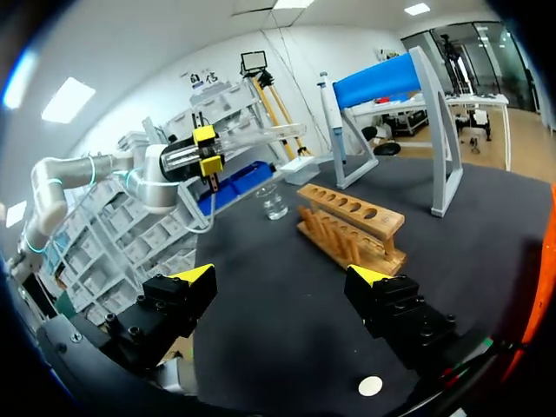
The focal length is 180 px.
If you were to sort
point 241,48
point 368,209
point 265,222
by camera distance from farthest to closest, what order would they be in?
1. point 241,48
2. point 265,222
3. point 368,209

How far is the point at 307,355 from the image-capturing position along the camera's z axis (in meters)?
0.160

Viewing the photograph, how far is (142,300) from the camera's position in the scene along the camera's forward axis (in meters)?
0.048

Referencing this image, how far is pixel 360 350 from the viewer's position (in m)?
0.138

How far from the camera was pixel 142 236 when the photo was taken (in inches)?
63.23

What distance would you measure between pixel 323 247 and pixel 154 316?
29.2cm

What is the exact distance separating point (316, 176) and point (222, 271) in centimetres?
44.8

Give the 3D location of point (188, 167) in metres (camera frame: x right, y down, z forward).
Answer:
(-0.153, -0.058, 0.271)

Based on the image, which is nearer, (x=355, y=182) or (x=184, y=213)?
(x=355, y=182)

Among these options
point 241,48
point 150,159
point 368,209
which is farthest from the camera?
point 241,48

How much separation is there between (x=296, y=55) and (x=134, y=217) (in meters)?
3.239

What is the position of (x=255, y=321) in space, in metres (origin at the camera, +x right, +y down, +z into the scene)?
(-0.040, 0.184, 0.238)

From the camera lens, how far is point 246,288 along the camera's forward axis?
318 mm

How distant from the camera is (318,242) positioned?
0.322 metres

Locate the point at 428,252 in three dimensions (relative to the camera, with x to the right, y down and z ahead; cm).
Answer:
(20.9, 7.1, 19.2)

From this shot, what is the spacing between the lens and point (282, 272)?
317 mm

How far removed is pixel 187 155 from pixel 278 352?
0.264m

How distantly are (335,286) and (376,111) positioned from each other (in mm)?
2085

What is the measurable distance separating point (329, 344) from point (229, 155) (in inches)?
70.82

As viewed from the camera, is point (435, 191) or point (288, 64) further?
point (288, 64)

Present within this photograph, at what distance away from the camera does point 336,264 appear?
0.275m

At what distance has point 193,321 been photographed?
0.204 ft

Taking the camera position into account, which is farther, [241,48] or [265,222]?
[241,48]
